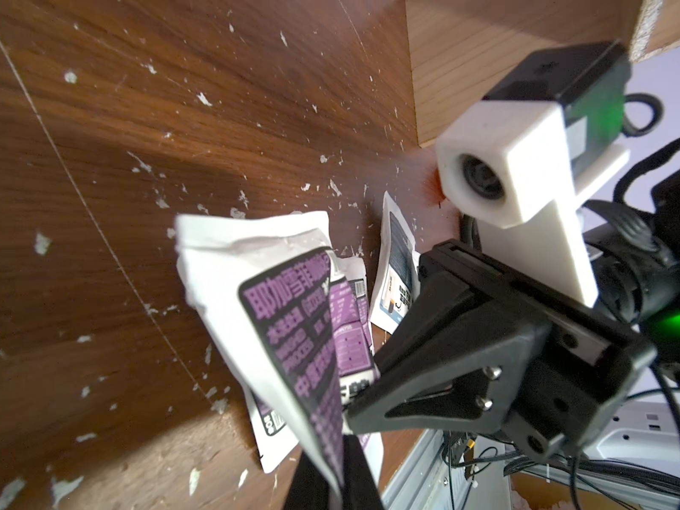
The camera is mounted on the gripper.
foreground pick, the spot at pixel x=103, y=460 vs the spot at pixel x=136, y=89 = spot at pixel x=103, y=460
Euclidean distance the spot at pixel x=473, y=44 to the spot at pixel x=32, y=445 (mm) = 481
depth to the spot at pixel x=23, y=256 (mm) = 90
